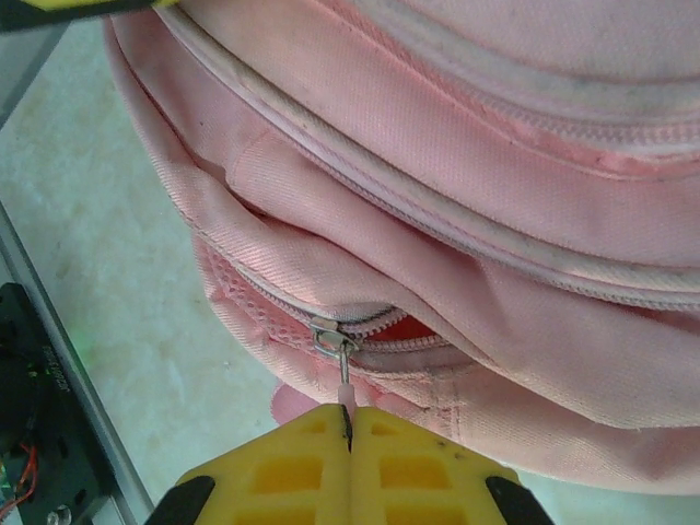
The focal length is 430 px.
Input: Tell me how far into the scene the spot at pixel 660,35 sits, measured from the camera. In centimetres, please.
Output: 6.8 cm.
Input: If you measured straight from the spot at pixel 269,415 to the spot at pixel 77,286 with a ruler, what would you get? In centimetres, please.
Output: 19.4 cm.
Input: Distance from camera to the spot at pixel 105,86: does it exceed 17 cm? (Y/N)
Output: Y.
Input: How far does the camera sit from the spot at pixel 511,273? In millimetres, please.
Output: 85 mm.
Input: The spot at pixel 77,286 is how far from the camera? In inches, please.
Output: 12.3 in.
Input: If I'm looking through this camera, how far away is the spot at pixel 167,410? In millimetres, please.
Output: 250 mm.
